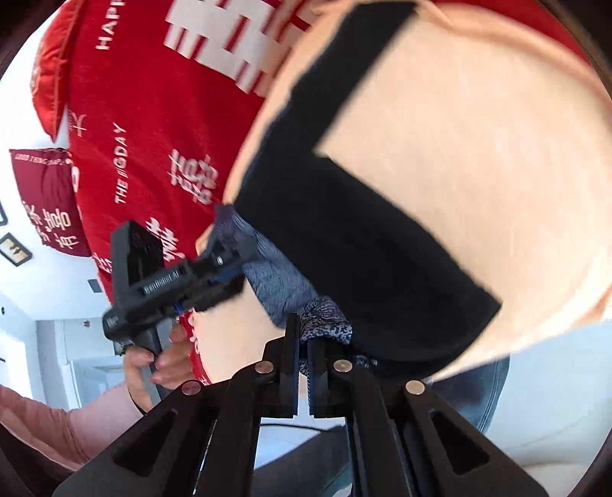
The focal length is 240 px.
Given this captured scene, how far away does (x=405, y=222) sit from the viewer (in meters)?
0.17

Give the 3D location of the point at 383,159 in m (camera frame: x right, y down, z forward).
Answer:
(0.074, -0.090, 0.188)

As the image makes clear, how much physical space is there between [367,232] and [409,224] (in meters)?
0.04

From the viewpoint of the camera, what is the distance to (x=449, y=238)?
147 mm

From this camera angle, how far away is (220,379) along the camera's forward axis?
680 mm

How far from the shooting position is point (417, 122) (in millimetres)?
154

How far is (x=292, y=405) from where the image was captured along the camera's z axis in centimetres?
6.7

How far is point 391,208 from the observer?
7.27 inches

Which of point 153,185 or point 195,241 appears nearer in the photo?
point 153,185

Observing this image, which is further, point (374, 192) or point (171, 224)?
point (171, 224)

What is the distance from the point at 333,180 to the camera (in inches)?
9.25

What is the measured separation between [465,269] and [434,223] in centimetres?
4.2

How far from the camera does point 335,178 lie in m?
0.23

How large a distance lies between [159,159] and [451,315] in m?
0.63

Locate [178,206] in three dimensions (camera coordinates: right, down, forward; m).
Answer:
(-0.349, -0.154, 0.598)

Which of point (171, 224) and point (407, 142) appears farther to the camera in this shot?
point (171, 224)

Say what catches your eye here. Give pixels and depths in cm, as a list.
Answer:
- pant leg (351, 88): 21.1 cm

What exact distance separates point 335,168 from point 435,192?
0.12 meters
